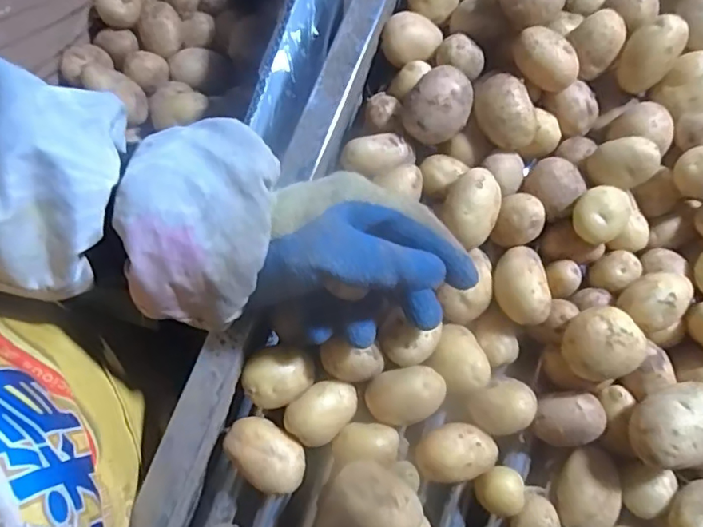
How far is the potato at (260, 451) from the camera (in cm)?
38.2
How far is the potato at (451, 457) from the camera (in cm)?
38.2
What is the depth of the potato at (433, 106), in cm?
40.4
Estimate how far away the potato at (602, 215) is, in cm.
38.6
